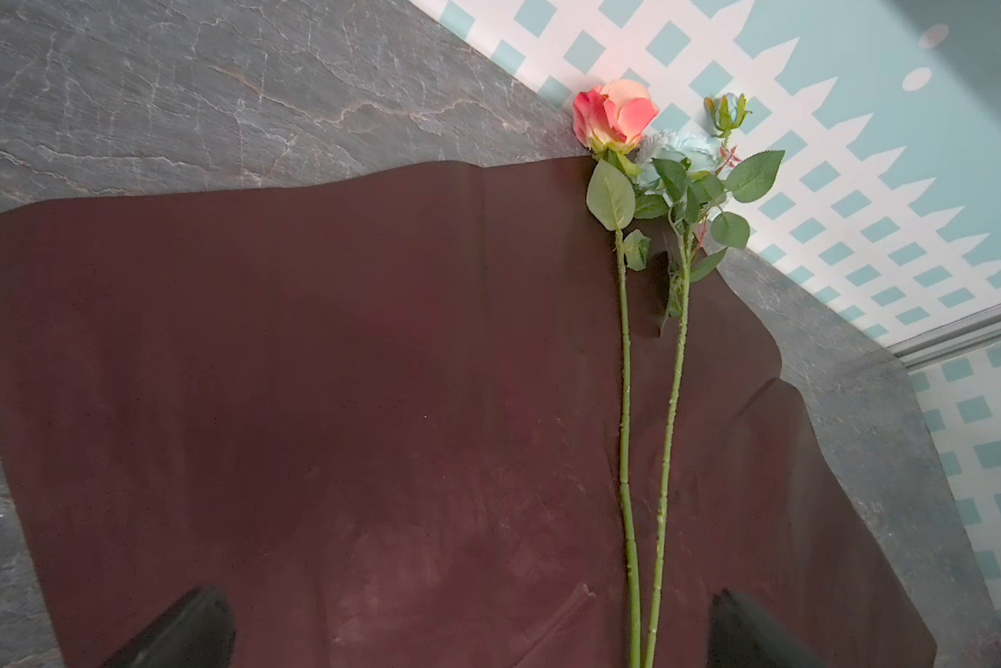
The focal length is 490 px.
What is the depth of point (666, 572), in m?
0.320
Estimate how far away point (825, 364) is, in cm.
57.2
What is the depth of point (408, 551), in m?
0.242
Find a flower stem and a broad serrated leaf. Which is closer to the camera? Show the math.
Flower stem: at (625, 427), depth ≈ 35.0 cm
Broad serrated leaf: at (752, 176), depth ≈ 44.4 cm
Depths: 35.0 < 44.4
Answer: flower stem
